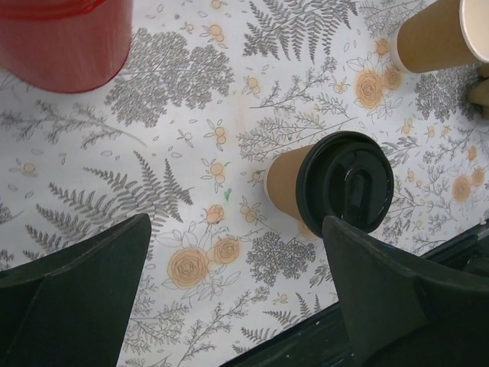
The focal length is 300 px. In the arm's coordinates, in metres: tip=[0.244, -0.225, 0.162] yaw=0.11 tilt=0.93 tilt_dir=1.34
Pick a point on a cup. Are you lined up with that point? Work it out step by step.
Cup: pixel (445, 36)
Spot straight below the gripper: (175, 202)
Gap right in the picture ~ 0.251 m
Gap up in the picture ~ 0.166 m
Picture right, in the arm's axes = (cos(yaw), sin(yaw)) = (cos(0.11), sin(0.11)) = (0.994, 0.110)
Picture up, in the arm's axes = (-sin(yaw), cos(yaw)) = (-0.110, 0.994)
Move = gap right * picture right + gap up * picture up = 0.251 * (0.994, 0.110) + 0.166 * (-0.110, 0.994) = (0.231, 0.193) m
New position = tip + move = (0.244, -0.225) + (0.231, 0.193) = (0.475, -0.032) m
Distance to move = sqrt(0.231**2 + 0.193**2) = 0.301 m
Lined up (within 0.02 m)? 0.301 >= 0.02, so no
